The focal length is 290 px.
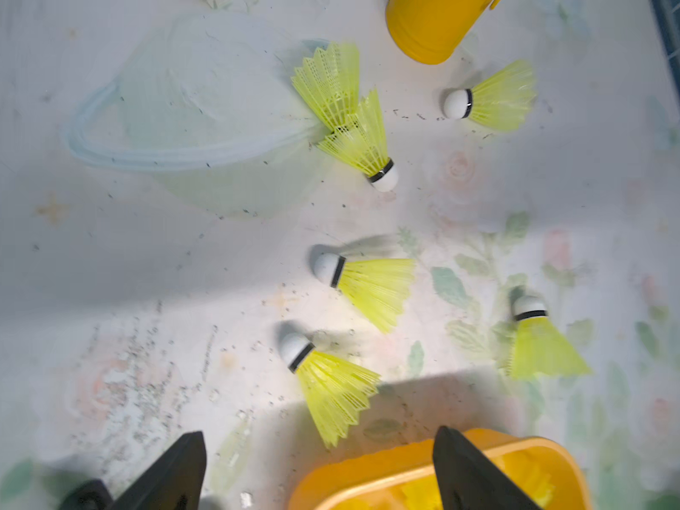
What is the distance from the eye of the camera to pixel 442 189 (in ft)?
1.058

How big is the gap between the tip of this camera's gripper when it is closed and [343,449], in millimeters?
179

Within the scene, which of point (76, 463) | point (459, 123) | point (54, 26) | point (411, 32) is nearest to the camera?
point (76, 463)

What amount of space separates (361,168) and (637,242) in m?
0.407

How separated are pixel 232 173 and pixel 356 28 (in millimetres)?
208

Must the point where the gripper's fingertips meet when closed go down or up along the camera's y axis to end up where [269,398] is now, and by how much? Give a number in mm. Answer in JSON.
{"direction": "down", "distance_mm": 56}

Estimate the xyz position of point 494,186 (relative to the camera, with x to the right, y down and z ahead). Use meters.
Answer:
(0.177, -0.072, 0.348)

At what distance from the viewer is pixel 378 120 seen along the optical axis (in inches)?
10.09

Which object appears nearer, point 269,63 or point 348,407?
point 348,407

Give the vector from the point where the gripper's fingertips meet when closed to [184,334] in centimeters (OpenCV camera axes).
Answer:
(-11.6, 0.3, 12.2)

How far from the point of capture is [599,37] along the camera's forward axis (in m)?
0.468

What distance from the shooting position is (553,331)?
0.974 feet

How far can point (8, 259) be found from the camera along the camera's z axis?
0.185 m

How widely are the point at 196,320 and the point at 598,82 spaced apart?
60.0cm

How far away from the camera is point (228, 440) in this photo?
0.693 ft

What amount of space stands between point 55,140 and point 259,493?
30.1cm

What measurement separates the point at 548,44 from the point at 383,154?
1.120 feet

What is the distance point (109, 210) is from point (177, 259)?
0.199 ft

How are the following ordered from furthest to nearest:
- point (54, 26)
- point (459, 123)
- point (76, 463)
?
point (459, 123) > point (54, 26) > point (76, 463)

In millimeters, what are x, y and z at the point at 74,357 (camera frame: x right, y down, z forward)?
(-191, 69, 188)

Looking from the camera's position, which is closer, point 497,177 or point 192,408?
point 192,408

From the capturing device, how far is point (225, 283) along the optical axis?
0.759 feet

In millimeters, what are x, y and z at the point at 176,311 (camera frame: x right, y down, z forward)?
(-130, 42, 215)

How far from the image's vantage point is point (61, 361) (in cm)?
18.5

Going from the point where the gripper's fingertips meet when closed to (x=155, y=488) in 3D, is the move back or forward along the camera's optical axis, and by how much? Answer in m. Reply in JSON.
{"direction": "back", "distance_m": 0.031}

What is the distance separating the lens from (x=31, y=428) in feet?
0.567

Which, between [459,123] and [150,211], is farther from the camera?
[459,123]
